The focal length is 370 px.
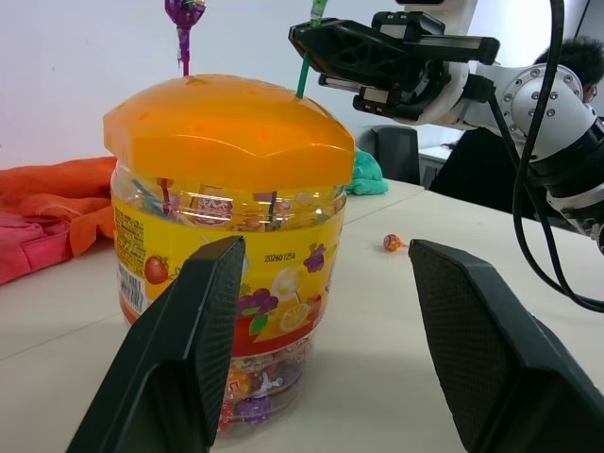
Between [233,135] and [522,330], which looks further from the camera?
[233,135]

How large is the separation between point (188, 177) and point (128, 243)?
2.32 inches

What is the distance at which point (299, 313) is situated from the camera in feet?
0.70

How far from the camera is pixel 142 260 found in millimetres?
199

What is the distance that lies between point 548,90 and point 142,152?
246mm

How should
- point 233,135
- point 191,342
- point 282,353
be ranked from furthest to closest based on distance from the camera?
point 282,353 > point 233,135 > point 191,342

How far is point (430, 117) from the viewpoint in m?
0.23

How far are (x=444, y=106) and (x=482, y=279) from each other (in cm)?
18.4

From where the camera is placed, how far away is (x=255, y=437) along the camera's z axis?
234mm

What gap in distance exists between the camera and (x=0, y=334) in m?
0.29

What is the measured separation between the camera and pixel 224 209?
0.18 meters

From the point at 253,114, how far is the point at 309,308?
4.44 inches

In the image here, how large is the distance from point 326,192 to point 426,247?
109mm

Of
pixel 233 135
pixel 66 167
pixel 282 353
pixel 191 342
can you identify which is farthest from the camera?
pixel 66 167

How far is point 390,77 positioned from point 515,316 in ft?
0.55

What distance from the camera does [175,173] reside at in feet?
0.57

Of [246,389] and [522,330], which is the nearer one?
[522,330]

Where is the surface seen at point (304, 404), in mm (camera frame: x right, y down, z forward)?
(2, 125, 262)

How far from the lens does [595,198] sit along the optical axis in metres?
0.27

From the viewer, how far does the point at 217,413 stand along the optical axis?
0.239 feet

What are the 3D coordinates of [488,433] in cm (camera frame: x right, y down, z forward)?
(3.3, 3.6, 6.4)

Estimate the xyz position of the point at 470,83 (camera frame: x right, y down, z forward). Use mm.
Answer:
(109, -93, 237)

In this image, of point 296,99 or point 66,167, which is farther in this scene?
point 66,167
